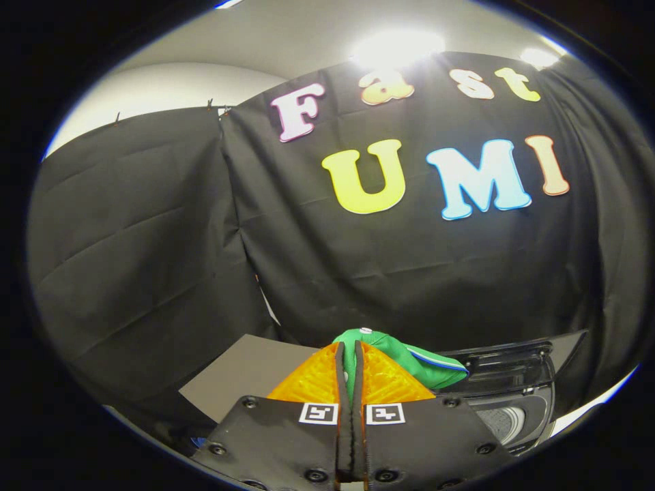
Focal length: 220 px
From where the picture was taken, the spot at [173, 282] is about 73.5 cm away.
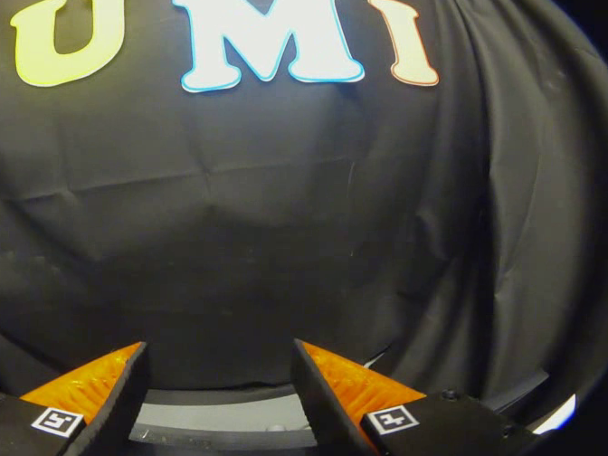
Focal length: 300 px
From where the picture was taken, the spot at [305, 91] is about 53.4 cm away.
